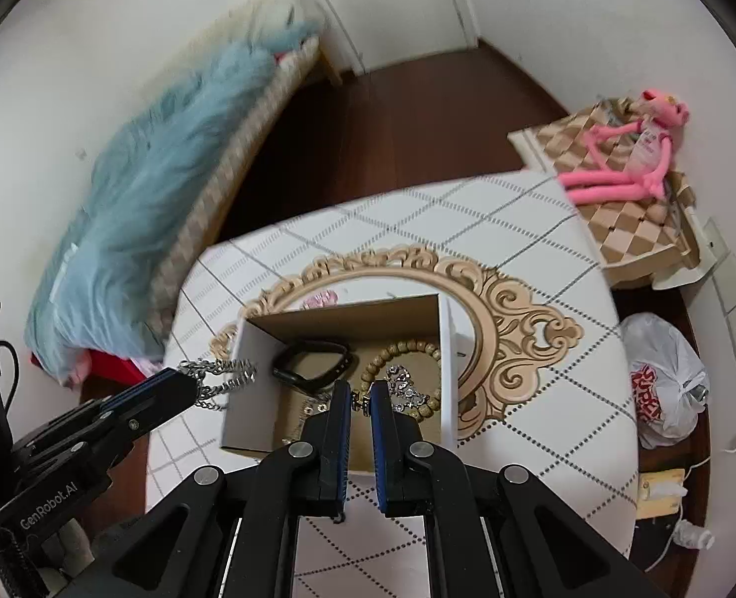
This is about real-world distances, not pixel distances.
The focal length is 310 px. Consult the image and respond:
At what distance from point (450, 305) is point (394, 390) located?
9.3cm

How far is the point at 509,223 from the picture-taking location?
29.2 cm

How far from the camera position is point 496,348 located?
24.2 centimetres

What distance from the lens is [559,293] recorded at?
0.785 feet

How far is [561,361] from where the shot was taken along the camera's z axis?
0.213 m

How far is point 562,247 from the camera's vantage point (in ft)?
0.844

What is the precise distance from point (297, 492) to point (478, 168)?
44.02 inches

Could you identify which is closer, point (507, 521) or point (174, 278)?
point (507, 521)

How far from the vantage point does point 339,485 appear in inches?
2.66

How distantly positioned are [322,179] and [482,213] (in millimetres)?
1068

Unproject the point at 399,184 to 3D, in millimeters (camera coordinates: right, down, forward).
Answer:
(114, -416, 1058)

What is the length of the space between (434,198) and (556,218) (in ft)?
0.473

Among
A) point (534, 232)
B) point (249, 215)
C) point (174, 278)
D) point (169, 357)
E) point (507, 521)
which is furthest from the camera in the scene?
point (249, 215)

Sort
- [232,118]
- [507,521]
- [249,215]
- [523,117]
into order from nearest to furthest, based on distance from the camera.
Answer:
[507,521] → [232,118] → [523,117] → [249,215]

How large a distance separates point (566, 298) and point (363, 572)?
0.980 ft

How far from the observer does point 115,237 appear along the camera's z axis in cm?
43.4

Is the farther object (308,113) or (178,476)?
(308,113)

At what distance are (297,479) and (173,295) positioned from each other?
0.623 m

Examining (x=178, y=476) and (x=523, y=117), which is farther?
(x=523, y=117)

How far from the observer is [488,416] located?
21.8 centimetres

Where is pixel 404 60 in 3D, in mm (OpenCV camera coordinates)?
(281, -1754, 1741)

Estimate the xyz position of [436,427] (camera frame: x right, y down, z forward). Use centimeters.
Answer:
(5.6, 10.2, 22.7)

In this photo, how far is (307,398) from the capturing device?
0.282 metres
